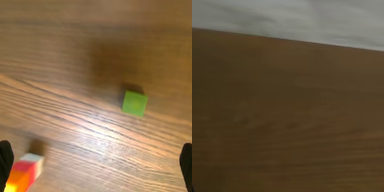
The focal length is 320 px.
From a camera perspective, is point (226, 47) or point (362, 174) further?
point (226, 47)

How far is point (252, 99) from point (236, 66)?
0.100 metres

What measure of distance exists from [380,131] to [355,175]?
3.54 inches

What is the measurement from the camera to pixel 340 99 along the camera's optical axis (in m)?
0.468

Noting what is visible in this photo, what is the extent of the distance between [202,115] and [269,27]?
27.9cm

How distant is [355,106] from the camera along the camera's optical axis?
1.493 ft

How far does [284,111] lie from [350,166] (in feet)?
0.400

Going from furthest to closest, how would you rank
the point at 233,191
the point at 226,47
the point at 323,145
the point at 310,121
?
the point at 226,47
the point at 310,121
the point at 323,145
the point at 233,191

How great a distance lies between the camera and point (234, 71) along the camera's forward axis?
517mm

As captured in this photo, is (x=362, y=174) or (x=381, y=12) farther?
(x=381, y=12)

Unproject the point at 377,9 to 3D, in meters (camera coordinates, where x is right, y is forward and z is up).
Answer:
(0.172, 0.597, 0.167)

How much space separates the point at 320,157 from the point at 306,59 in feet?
0.819

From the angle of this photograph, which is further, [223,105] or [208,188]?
[223,105]

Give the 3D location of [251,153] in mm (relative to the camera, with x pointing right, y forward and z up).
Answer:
(-38, 365, -62)

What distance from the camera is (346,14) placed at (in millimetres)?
608

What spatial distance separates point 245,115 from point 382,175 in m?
0.185

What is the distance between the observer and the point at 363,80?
52.6 cm

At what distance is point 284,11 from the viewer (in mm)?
618

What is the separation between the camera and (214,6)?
625 mm

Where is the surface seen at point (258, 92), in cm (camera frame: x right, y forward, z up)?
(-4.0, 47.0, 0.6)

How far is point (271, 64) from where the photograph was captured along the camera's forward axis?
54.7cm

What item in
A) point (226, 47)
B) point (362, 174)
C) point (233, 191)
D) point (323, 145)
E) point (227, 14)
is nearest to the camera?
point (233, 191)

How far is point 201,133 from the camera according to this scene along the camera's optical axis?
38.9 cm
